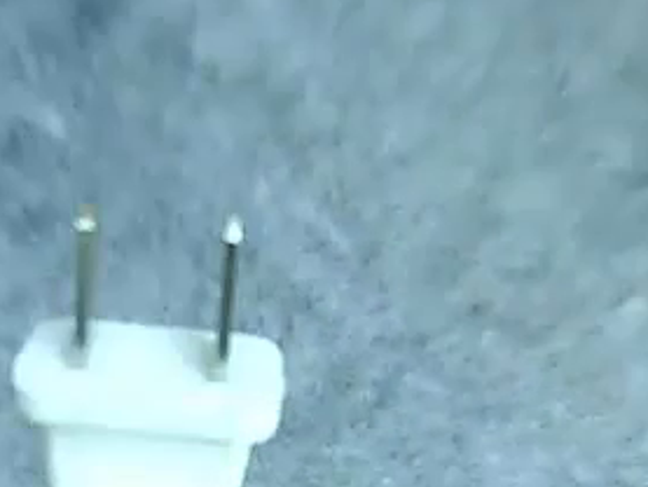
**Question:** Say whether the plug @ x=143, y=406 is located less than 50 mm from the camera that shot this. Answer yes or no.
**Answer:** no

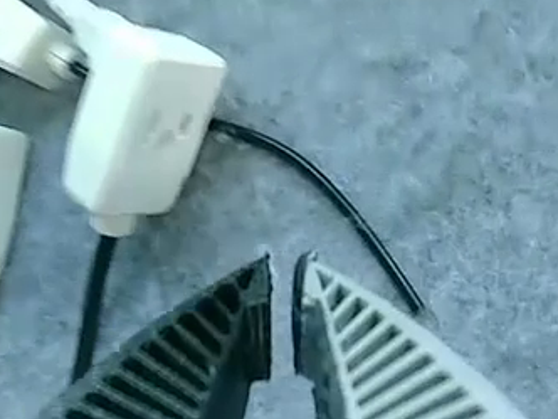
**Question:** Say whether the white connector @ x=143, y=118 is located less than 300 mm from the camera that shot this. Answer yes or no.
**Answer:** yes

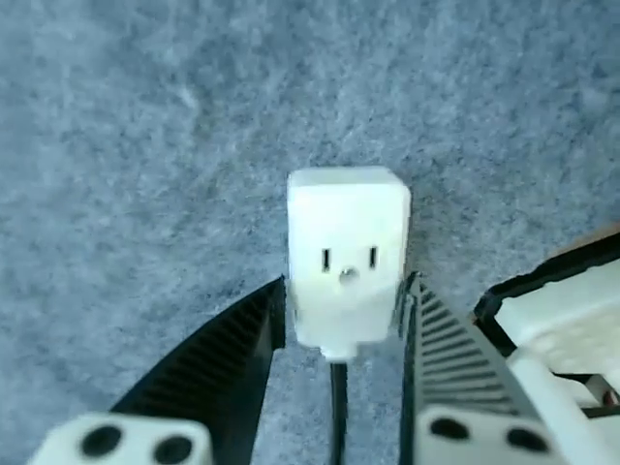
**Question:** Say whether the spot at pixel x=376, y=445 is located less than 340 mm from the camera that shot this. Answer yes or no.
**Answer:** yes

